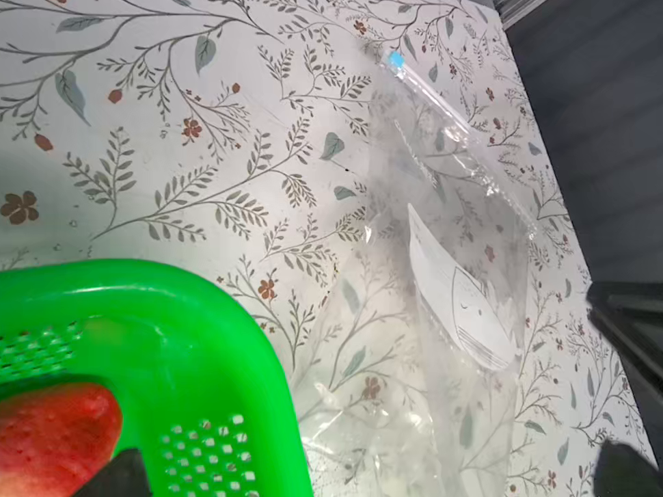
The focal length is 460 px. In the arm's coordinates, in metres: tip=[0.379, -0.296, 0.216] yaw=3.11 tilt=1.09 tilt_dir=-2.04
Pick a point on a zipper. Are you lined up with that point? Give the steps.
Zipper: at (398, 61)
Going straight down, the gripper lands at: (119, 465)
Offset right in the picture ~ 0.172 m
Offset up in the picture ~ 0.325 m
Picture right, in the arm's axes = (cos(yaw), sin(yaw)) = (cos(3.11), sin(3.11)) = (-1.000, 0.032)
Picture up, in the arm's axes = (-sin(yaw), cos(yaw)) = (-0.032, -1.000)
Move = offset right * picture right + offset up * picture up = 0.172 * (-1.000, 0.032) + 0.325 * (-0.032, -1.000) = (-0.182, -0.319) m
New position = tip + move = (0.379, -0.296) + (-0.182, -0.319) = (0.197, -0.615) m
Length of the move = sqrt((-0.182)**2 + (-0.319)**2) = 0.367 m
Lined up (within 0.02 m)? 0.367 >= 0.02, so no
